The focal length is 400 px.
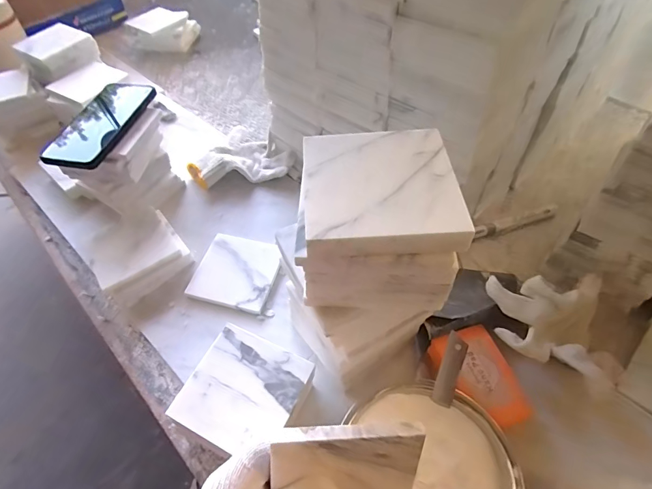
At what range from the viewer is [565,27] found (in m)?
0.392

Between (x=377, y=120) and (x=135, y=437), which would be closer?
(x=377, y=120)

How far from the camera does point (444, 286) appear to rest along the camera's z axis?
27.6 centimetres

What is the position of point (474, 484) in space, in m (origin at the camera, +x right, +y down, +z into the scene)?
(0.125, 0.202, 0.343)

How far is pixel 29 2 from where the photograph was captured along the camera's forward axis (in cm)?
83.6

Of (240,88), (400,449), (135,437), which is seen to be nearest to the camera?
(400,449)

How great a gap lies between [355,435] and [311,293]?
0.097m

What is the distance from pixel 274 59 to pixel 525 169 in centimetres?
41.4

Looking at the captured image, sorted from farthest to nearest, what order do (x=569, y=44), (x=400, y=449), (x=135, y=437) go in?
(x=135, y=437) → (x=569, y=44) → (x=400, y=449)

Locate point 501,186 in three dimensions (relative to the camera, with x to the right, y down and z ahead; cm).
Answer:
(24.7, -8.3, 58.1)

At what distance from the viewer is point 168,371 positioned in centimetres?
44.5

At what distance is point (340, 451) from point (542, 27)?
37.3 cm

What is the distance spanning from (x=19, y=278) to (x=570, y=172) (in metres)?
1.829

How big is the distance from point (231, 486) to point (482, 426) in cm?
22.6

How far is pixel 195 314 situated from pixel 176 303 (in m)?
0.029

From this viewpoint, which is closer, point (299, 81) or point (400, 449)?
point (400, 449)

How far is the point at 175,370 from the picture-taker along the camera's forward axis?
1.458ft

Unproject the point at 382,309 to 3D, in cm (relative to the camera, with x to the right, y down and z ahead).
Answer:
(4.3, 5.0, 31.3)

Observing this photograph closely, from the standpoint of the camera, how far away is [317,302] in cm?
29.4

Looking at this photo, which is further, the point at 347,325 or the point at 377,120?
the point at 377,120

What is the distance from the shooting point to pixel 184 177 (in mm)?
640

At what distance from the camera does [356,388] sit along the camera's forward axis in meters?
0.418

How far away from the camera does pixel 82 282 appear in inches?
20.93
